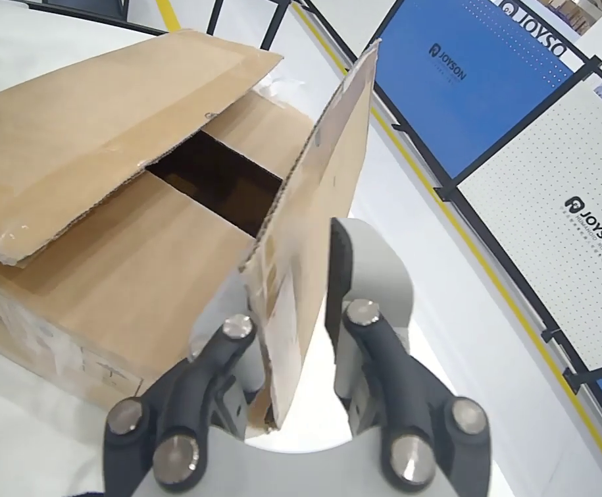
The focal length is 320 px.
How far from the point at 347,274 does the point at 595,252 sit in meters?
2.400

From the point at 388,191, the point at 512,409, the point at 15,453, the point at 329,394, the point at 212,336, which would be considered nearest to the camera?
the point at 212,336

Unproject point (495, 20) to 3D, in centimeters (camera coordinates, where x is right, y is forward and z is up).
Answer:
(128.7, 191.2, 149.2)

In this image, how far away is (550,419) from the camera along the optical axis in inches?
63.53

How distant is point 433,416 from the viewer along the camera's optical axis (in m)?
0.069

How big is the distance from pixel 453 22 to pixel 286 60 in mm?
1249

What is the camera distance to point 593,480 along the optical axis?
1525 millimetres

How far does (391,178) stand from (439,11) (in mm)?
1358

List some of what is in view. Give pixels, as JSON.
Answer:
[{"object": "box", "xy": [94, 251]}]

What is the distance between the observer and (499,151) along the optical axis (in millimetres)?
2091

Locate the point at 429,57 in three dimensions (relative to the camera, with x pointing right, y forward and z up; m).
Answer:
(0.986, 2.306, 1.442)

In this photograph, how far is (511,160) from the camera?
204.6cm

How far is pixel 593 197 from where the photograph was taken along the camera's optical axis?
172.5 centimetres

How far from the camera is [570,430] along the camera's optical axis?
5.384ft

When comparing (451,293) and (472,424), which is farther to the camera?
(451,293)

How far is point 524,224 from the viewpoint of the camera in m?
2.055

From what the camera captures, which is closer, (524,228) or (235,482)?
(235,482)

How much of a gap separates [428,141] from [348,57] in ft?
3.877
